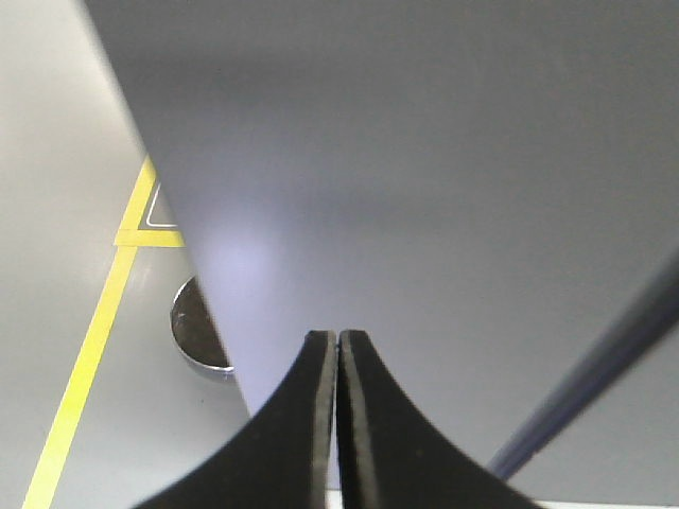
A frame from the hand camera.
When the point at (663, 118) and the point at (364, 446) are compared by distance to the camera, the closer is the point at (364, 446).
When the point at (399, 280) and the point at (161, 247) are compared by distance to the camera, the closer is the point at (399, 280).
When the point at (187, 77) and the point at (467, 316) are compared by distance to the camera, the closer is the point at (187, 77).
